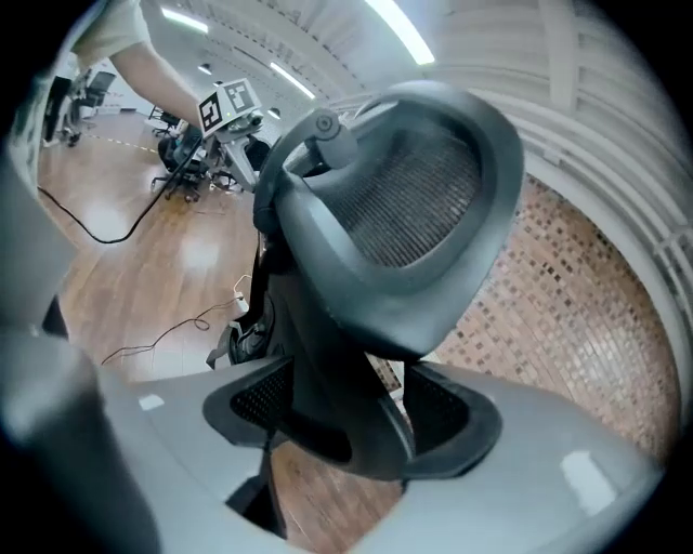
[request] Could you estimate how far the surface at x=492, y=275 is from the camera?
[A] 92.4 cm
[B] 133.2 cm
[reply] A
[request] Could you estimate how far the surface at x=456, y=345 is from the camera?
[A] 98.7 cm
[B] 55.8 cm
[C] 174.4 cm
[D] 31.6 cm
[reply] A
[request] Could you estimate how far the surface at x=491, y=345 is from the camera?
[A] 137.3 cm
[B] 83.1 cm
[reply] B
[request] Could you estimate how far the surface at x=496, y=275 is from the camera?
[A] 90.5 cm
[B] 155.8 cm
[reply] A
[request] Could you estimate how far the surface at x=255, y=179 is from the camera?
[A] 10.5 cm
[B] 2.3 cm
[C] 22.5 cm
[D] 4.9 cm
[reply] C
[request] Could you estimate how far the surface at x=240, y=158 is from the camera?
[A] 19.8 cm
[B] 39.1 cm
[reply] A
